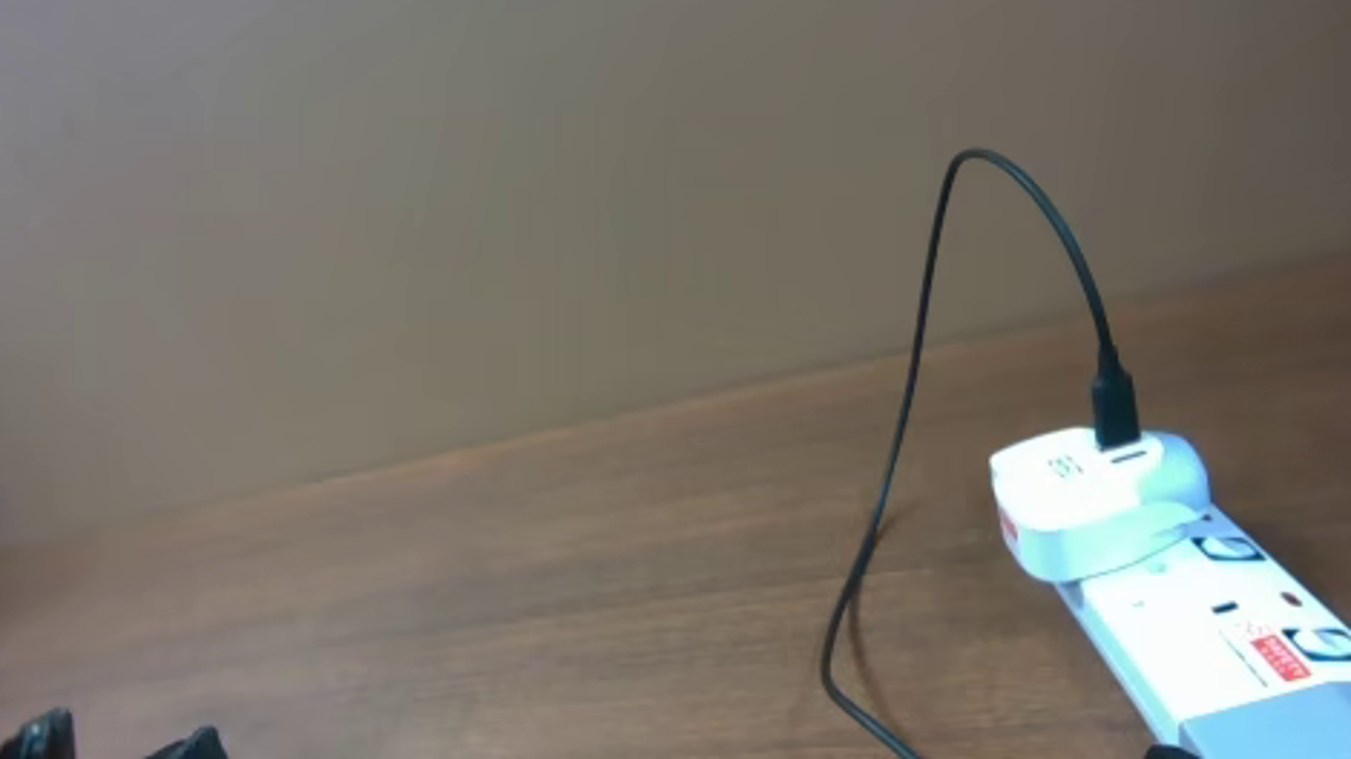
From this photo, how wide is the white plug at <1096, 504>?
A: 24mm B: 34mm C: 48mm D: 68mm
D
